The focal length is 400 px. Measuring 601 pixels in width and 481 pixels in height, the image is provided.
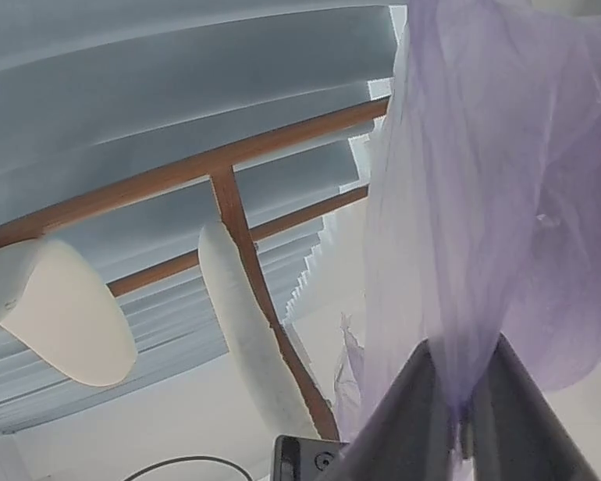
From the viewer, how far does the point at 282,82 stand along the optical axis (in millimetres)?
615

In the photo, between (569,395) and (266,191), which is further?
(266,191)

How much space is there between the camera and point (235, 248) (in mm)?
477

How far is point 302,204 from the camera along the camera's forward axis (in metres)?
0.980

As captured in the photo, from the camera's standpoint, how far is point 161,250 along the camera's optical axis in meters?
0.956

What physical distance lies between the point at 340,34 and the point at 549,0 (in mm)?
341

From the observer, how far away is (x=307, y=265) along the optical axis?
1.949m

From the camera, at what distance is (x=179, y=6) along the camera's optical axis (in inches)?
16.18

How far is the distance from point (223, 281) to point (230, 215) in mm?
99

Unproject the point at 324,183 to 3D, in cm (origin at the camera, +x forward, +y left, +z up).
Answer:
(97.2, -5.3, 13.1)

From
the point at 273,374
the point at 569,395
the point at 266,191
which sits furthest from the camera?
the point at 266,191

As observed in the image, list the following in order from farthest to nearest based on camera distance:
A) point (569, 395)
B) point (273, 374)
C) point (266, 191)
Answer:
point (266, 191), point (569, 395), point (273, 374)

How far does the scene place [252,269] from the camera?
0.552 metres

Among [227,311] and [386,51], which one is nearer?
[227,311]

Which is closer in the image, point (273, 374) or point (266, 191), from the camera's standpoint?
point (273, 374)

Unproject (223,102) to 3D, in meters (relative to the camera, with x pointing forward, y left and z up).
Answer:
(0.603, 0.121, 0.195)

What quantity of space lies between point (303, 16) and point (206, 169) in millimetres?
283

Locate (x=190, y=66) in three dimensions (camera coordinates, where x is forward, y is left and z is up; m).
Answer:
(0.564, 0.167, 0.231)

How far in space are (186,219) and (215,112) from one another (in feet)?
1.159

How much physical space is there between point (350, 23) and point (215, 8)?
0.880 ft

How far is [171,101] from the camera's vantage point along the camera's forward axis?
0.580 m

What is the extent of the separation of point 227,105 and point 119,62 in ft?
0.541

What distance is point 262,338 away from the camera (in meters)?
0.410
